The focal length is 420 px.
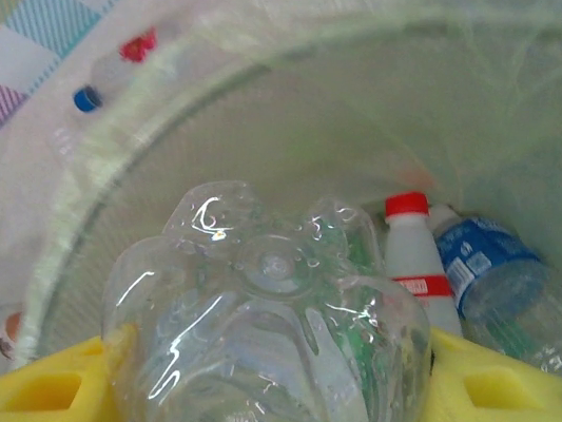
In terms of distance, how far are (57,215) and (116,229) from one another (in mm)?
21

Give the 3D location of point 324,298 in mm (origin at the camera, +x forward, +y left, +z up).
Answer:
(75, -8, -16)

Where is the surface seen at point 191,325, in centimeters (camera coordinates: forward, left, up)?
(7.0, 1.5, -1.9)

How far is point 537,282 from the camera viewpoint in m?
0.29

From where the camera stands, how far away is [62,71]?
1.899 feet

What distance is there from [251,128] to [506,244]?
0.690ft

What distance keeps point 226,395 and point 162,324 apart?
1.7cm

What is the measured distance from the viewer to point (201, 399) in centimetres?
6.3

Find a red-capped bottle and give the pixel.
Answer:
(410, 248)

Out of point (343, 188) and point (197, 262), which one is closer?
point (197, 262)

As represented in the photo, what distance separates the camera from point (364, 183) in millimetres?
258

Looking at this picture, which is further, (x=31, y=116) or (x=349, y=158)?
(x=31, y=116)

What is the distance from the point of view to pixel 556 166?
168 millimetres

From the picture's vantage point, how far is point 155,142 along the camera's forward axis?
0.458ft

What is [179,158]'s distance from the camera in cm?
15.2

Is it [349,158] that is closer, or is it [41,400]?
[41,400]

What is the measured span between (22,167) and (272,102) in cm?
58.0

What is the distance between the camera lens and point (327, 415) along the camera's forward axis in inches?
2.47

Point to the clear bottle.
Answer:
(268, 332)
